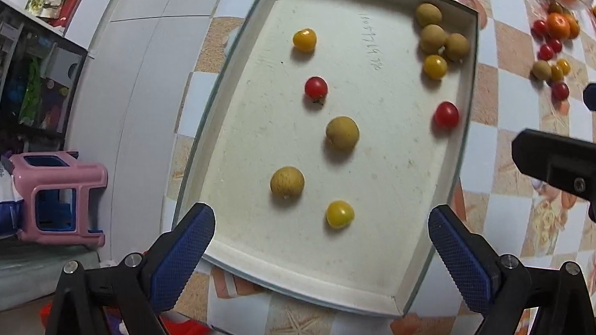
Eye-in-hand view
Regardless of apparent size in the photo, which is smaller, the shallow white tray @ (258, 126) or the yellow tomato @ (339, 212)? Format: JSON
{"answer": "yellow tomato"}
Going by the picture alone, is the yellow tomato @ (339, 212) up or down from the shallow white tray @ (258, 126)? One word. Format: JSON
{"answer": "down"}
